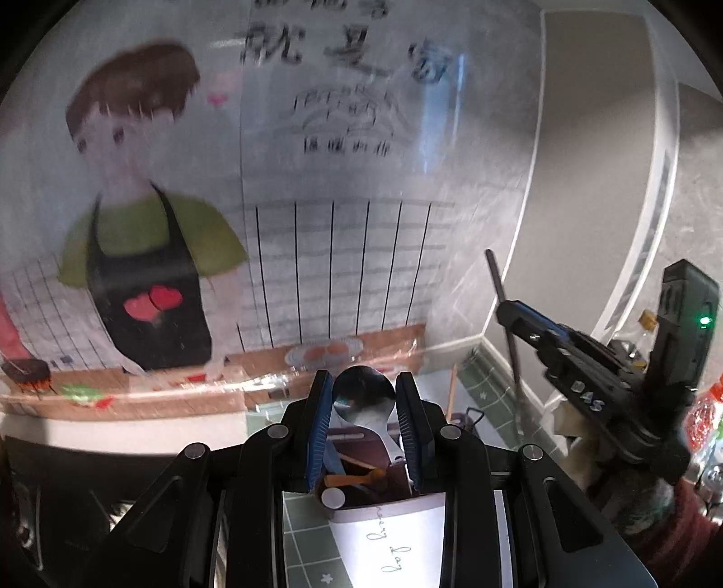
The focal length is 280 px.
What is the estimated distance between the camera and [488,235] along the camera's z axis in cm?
38.3

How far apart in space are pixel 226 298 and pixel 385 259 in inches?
7.95

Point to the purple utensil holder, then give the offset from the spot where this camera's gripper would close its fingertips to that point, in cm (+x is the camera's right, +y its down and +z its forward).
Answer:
(362,470), offset (0.0, 13.9, 12.7)

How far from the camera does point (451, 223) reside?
349 millimetres

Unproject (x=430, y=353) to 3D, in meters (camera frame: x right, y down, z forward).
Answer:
(0.121, 0.085, 0.480)

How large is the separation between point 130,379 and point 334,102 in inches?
18.10

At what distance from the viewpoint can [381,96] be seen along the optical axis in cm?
22.7

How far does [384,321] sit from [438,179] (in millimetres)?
213

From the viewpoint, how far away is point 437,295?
16.35 inches

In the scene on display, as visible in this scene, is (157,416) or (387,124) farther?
(157,416)

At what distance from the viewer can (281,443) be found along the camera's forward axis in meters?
0.070

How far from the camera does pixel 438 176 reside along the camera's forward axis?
30.2cm

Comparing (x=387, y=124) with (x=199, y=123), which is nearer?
(x=199, y=123)

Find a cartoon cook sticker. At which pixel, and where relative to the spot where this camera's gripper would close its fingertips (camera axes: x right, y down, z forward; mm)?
(135, 253), offset (-247, -92, 94)

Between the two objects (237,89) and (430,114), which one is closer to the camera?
(237,89)

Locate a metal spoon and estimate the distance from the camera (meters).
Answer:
(363, 398), 0.122 meters

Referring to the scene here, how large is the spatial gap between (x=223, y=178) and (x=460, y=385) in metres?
0.491

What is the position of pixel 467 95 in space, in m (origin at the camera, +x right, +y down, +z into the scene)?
(0.127, -0.253, 0.246)

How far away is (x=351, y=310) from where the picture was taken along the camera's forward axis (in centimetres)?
37.5

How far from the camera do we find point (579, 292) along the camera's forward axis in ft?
0.993
